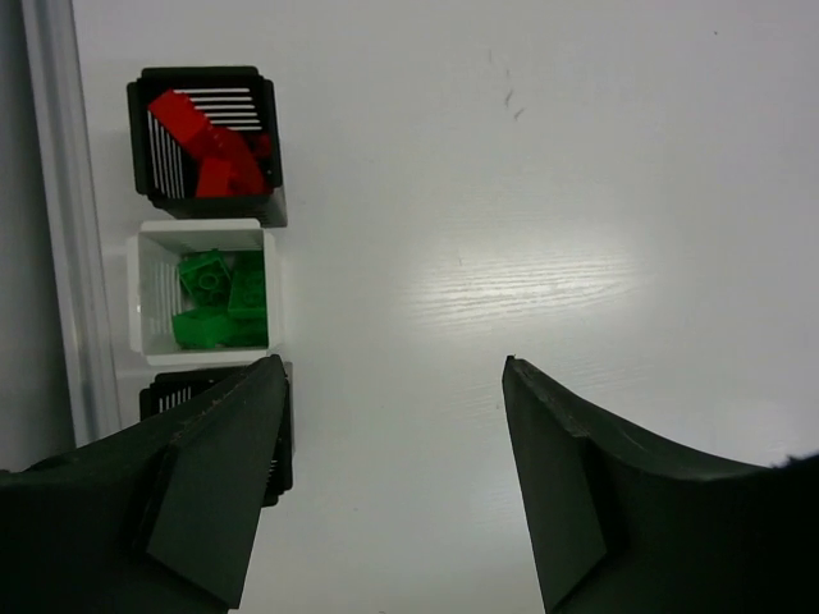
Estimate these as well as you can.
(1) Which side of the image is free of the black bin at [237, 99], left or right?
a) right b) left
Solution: a) right
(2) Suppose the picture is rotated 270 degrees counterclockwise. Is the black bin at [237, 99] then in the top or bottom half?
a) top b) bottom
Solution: a) top
